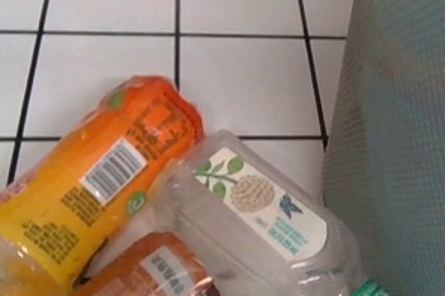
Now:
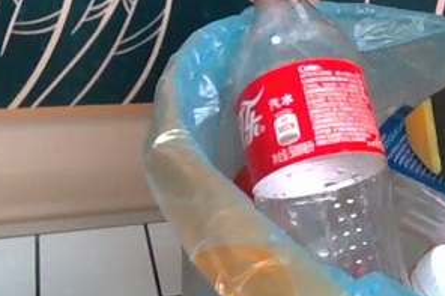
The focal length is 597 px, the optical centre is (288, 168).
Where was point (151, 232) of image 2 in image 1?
out of view
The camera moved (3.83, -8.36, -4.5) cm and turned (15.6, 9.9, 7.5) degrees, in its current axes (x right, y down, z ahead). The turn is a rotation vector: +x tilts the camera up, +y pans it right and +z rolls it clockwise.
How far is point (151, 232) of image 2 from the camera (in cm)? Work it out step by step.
Match in image 1: out of view, so can't triangulate
Depth ≈ 58.1 cm
